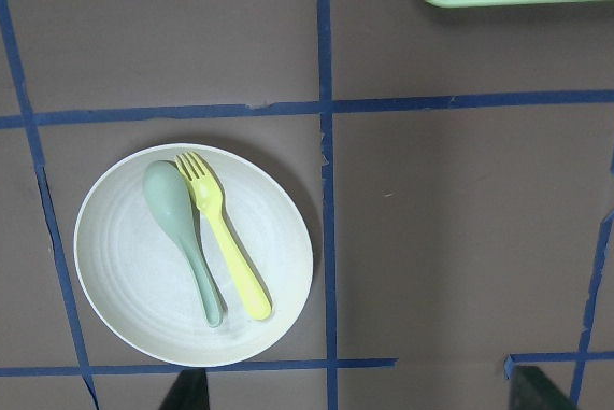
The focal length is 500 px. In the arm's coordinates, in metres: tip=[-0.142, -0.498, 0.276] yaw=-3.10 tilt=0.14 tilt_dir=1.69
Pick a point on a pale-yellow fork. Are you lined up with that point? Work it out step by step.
Pale-yellow fork: pixel (225, 249)
Where the gripper would land: (338, 189)
Error right in the image ≈ -0.098 m
Error up in the image ≈ -0.048 m
Image right, in the arm's axes = (cos(yaw), sin(yaw)) = (cos(-3.10), sin(-3.10)) = (-0.999, -0.042)
Image up, in the arm's axes = (-sin(yaw), cos(yaw)) = (0.042, -0.999)
Move = error right · image right + error up · image up = -0.098 · (-0.999, -0.042) + (-0.048) · (0.042, -0.999) = (0.096, 0.052) m
New position = tip + move = (-0.142, -0.498) + (0.096, 0.052) = (-0.046, -0.446) m
Distance to move = √(0.096² + 0.052²) = 0.109 m
Lined up (within 0.02 m)? 0.109 ≥ 0.02, so no
